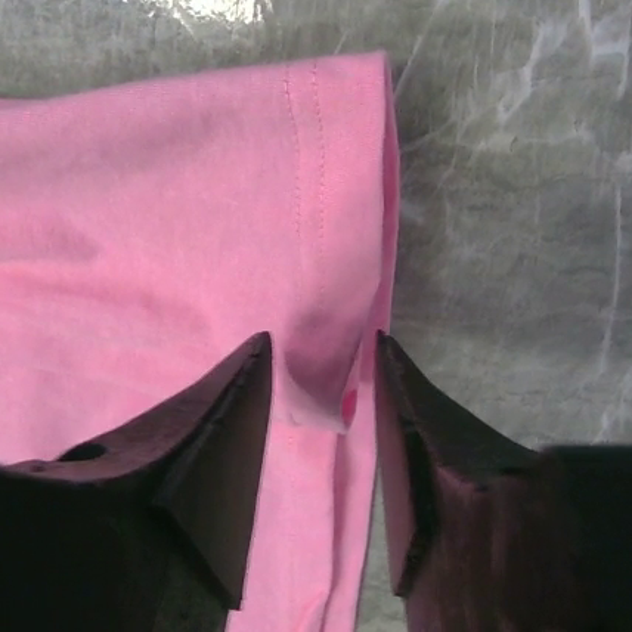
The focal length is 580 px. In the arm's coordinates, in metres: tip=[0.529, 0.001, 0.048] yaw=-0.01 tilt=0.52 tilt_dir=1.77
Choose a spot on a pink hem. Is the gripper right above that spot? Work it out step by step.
Pink hem: at (80, 220)
Where the gripper would land: (328, 325)
Offset right in the picture ≈ -0.073 m
Offset up in the picture ≈ 0.026 m
Picture right, in the arm's axes = (cos(yaw), sin(yaw)) = (cos(-0.01), sin(-0.01)) = (1.000, -0.010)
Picture up, in the arm's axes = (-sin(yaw), cos(yaw)) = (0.010, 1.000)
Move = offset right × picture right + offset up × picture up = -0.073 × (1.000, -0.010) + 0.026 × (0.010, 1.000) = (-0.073, 0.027) m
Goal = tip + move = (0.529, 0.001) + (-0.073, 0.027) = (0.456, 0.028) m
Distance to move = √((-0.073)² + 0.027²) = 0.078 m
Lined up (within 0.02 m)? 0.078 ≥ 0.02, so no
